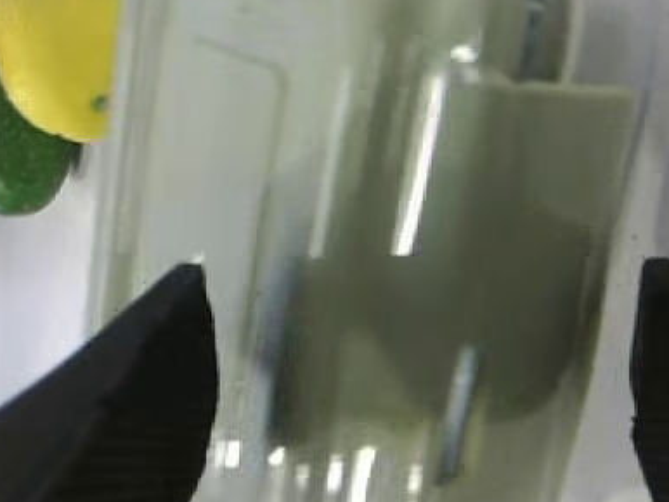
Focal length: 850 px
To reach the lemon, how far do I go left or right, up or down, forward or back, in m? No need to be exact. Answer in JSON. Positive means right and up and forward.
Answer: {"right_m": -0.11, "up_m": 0.00, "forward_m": 0.15}
